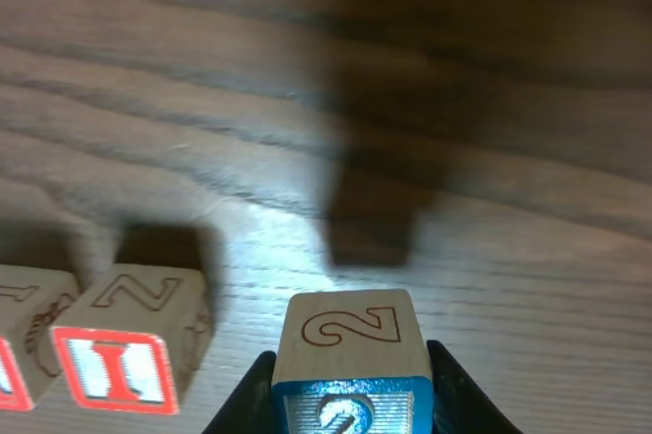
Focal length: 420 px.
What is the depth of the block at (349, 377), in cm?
8.0
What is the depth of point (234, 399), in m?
0.072
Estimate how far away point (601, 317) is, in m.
0.128
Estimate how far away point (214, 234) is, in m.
0.123
